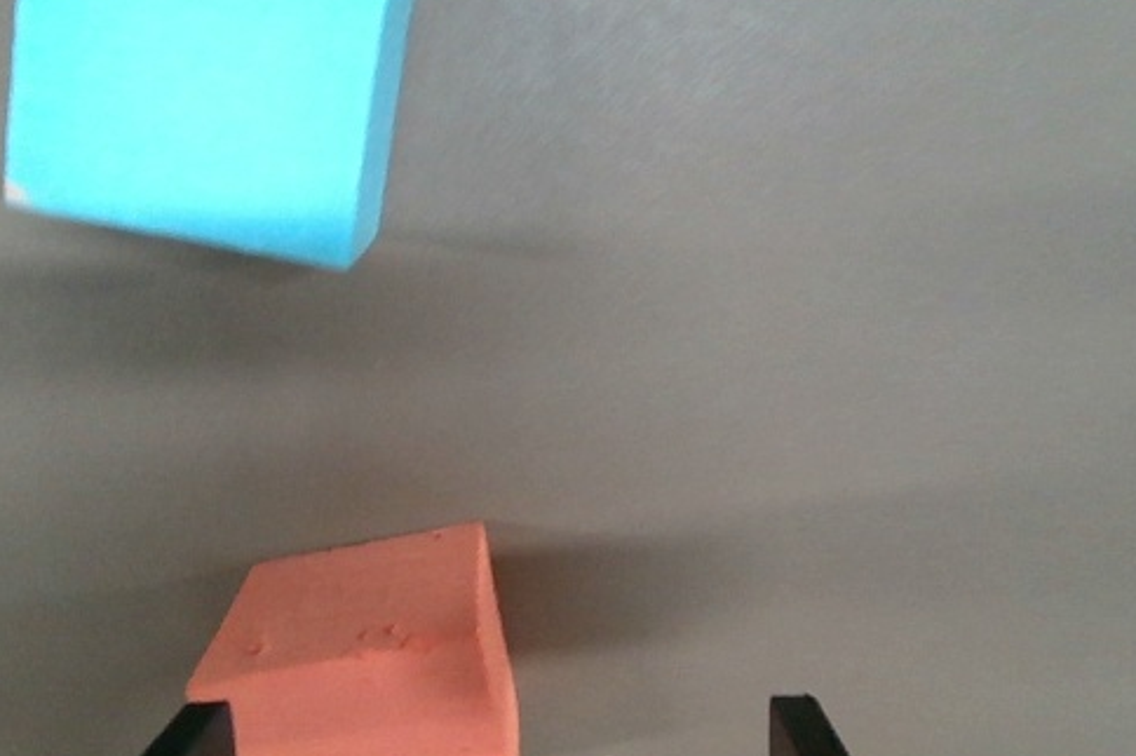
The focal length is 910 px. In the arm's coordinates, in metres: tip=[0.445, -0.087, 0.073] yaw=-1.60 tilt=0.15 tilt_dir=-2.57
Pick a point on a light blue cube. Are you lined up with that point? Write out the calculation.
Light blue cube: pixel (212, 36)
Spot straight below the gripper: (498, 614)
Offset right in the image ≈ -0.046 m
Offset up in the image ≈ 0.119 m
Image right, in the arm's axes = (cos(yaw), sin(yaw)) = (cos(-1.60), sin(-1.60)) = (-0.029, -1.000)
Image up, in the arm's axes = (-sin(yaw), cos(yaw)) = (1.000, -0.029)
Move = offset right × image right + offset up × image up = -0.046 × (-0.029, -1.000) + 0.119 × (1.000, -0.029) = (0.120, 0.043) m
Goal = tip + move = (0.445, -0.087) + (0.120, 0.043) = (0.565, -0.044) m
Length of the move = √(0.120² + 0.043²) = 0.127 m
Lined up (within 0.02 m)? 0.127 ≥ 0.02, so no
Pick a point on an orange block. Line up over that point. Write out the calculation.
Orange block: pixel (357, 660)
Spot straight below the gripper: (498, 614)
Offset right in the image ≈ -0.029 m
Offset up in the image ≈ -0.002 m
Image right, in the arm's axes = (cos(yaw), sin(yaw)) = (cos(-1.60), sin(-1.60)) = (-0.029, -1.000)
Image up, in the arm's axes = (-sin(yaw), cos(yaw)) = (1.000, -0.029)
Move = offset right × image right + offset up × image up = -0.029 × (-0.029, -1.000) + (-0.002) × (1.000, -0.029) = (-0.001, 0.029) m
Goal = tip + move = (0.445, -0.087) + (-0.001, 0.029) = (0.444, -0.058) m
Length of the move = √((-0.001)² + 0.029²) = 0.029 m
Lined up to begin with (within 0.02 m)? 0.029 ≥ 0.02, so no
